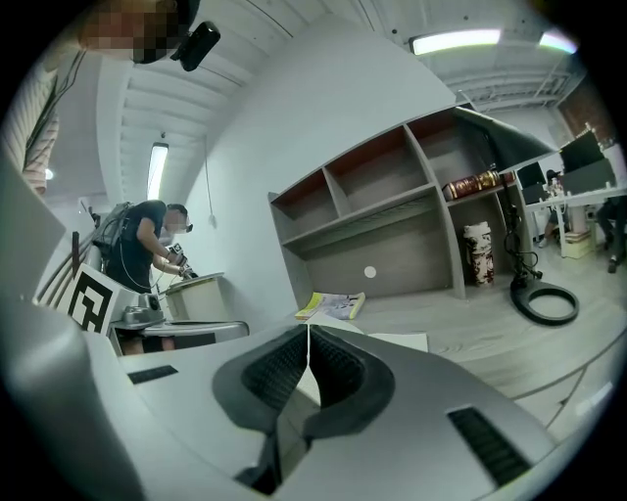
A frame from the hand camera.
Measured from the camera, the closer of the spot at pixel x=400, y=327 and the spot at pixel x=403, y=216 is the spot at pixel x=400, y=327.
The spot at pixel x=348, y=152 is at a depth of 43.2 cm.
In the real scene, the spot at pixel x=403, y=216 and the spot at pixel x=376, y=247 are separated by 15.2 cm, point to point.
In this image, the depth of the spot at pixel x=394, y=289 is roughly 53.4 cm.
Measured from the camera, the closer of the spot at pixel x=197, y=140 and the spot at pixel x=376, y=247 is the spot at pixel x=376, y=247.
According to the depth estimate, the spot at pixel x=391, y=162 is 46.8 cm from the camera.
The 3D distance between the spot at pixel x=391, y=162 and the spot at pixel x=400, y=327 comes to 55.5 cm.
